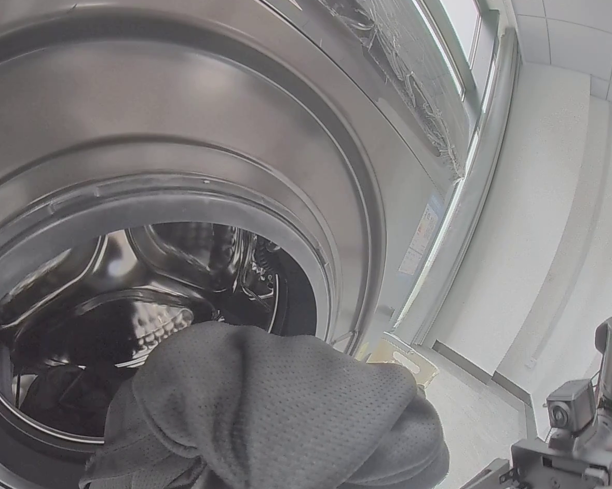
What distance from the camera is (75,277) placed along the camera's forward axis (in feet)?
0.97

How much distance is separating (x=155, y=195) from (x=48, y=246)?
5.1cm

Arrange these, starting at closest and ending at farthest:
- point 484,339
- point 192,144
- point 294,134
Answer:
1. point 192,144
2. point 294,134
3. point 484,339

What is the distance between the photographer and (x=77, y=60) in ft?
0.23

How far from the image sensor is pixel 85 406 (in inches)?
9.63

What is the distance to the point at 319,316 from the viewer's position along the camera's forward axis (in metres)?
0.24

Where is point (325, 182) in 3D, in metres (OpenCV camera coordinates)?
(0.014, -0.043, 0.190)

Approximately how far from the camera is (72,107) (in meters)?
0.08

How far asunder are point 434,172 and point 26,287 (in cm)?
55.3

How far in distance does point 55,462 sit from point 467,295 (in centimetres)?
246.5

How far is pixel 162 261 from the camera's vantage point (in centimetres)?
39.9

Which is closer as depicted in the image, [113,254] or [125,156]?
[125,156]

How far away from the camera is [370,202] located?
0.757 feet

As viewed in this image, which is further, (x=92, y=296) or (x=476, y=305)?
(x=476, y=305)

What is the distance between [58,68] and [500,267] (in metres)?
2.47

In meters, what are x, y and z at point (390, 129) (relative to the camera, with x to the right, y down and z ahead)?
(0.067, -0.090, 0.206)

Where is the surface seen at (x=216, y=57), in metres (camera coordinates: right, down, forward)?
(-0.037, -0.088, 0.109)

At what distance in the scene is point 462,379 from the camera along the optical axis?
6.035ft

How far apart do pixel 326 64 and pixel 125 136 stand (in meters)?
0.11

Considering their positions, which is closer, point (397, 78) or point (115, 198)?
point (115, 198)

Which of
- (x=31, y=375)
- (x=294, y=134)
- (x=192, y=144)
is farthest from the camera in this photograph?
(x=31, y=375)

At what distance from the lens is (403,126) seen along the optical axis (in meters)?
0.22

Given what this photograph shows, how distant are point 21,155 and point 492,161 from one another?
8.359ft
